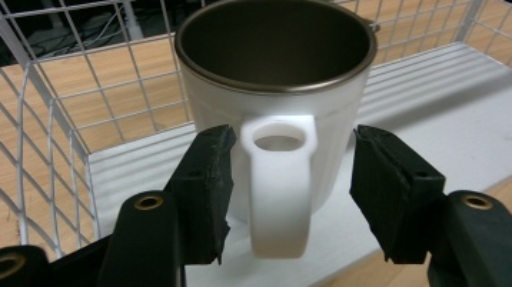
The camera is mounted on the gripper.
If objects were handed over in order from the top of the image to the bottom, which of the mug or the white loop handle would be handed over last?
the white loop handle

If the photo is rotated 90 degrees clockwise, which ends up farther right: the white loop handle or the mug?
the mug

